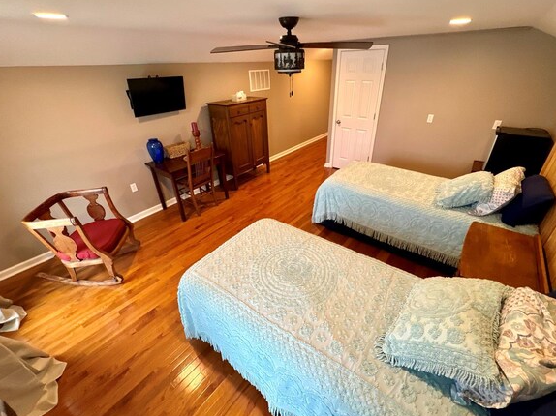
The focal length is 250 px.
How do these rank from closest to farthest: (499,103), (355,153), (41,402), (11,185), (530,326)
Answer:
(530,326) < (41,402) < (11,185) < (499,103) < (355,153)

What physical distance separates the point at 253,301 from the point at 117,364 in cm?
115

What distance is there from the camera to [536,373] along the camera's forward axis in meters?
0.78

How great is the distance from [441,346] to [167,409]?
1.54 meters

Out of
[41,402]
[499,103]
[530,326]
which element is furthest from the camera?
[499,103]

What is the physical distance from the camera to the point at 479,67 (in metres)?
2.83

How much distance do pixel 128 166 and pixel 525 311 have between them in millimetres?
3637

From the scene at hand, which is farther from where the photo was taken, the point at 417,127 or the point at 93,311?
the point at 417,127

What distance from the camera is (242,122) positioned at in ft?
12.2

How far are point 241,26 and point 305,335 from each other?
234 cm

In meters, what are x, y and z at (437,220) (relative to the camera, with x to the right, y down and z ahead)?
(1.40, 0.11, 2.15)

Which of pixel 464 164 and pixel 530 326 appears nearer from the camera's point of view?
pixel 530 326

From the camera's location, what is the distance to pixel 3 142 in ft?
7.44

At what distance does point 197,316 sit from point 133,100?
97.1 inches

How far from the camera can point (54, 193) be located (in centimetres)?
264

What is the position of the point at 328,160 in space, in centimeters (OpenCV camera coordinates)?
(95, -88, 459)

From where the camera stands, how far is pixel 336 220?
2794mm

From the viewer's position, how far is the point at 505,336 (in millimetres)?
933

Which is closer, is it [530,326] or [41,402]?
[530,326]

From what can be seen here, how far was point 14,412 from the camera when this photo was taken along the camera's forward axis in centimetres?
156

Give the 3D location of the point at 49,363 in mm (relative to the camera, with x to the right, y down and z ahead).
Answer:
(-1454, 994, 1685)

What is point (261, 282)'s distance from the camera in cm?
152

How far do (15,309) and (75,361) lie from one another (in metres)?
0.81
